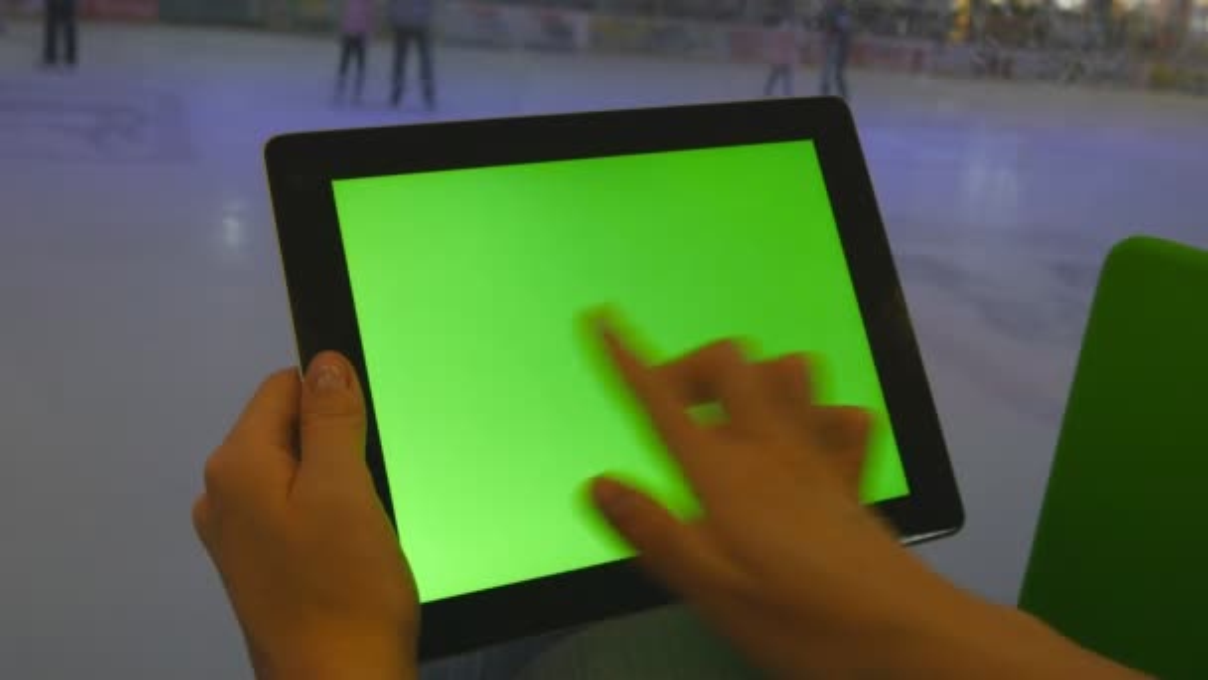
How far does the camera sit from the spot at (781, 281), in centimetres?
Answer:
65.3 centimetres.
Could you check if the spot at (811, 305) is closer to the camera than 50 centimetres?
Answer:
No.
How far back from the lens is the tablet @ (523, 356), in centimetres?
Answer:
60.1 centimetres.
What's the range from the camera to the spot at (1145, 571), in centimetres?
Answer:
81.3 centimetres.
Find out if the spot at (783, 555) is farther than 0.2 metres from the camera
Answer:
Yes.
